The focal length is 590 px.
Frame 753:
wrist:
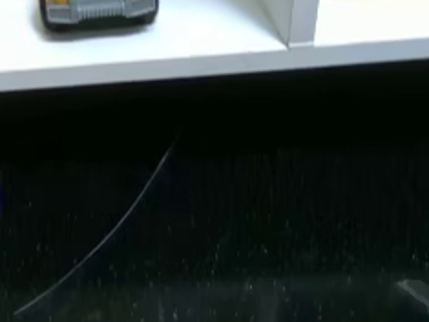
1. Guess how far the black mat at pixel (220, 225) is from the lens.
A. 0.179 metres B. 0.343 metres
B
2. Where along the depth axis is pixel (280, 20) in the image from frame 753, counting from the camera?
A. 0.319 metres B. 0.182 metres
A
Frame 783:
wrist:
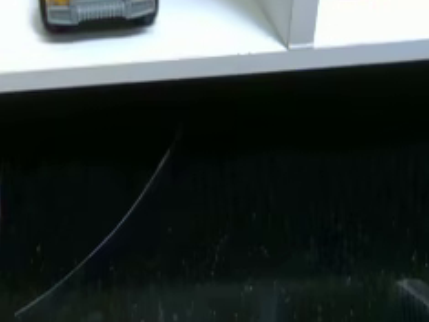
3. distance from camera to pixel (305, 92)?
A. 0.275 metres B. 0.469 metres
B
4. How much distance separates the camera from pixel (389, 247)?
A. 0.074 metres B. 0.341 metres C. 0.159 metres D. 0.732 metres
B
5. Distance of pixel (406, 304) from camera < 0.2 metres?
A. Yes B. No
A
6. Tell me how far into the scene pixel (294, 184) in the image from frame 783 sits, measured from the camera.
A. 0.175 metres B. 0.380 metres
B
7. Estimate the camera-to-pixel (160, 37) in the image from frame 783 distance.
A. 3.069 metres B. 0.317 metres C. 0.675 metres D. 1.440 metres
B
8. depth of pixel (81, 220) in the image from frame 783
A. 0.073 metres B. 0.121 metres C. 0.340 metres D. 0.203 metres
C
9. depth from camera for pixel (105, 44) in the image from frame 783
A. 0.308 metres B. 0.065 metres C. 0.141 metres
A
